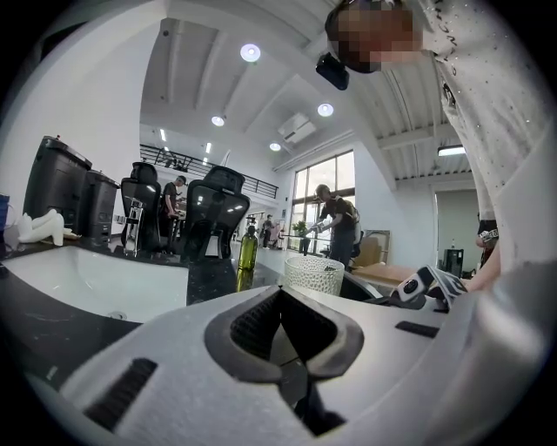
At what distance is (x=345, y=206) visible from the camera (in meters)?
1.568

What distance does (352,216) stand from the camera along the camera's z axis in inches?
61.06
